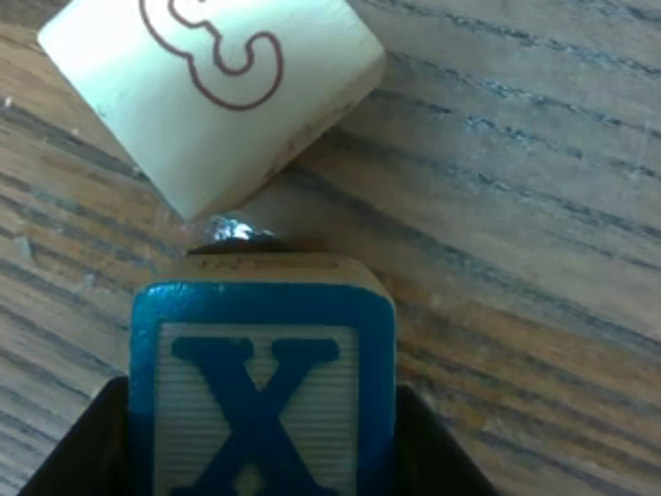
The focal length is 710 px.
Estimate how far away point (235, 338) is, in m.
0.076
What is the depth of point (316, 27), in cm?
8.0
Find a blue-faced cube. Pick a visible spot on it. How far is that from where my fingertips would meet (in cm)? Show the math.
Where the fingertips would meet: at (281, 421), depth ≈ 9.5 cm
Blue-faced cube: at (262, 338), depth ≈ 7.6 cm
Ahead = object depth − fingertip depth = 7.6 − 9.5 = -1.9 cm
Right of the fingertips ≈ -0.2 cm
Down from the fingertips ≈ -1.6 cm
Straight-line distance = √(ahead² + right² + down²) = √((-1.9)² + (-0.2)² + (-1.6)²) = 2.5 cm
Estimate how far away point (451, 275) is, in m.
0.107
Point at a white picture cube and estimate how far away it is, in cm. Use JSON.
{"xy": [218, 55], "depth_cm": 8.1}
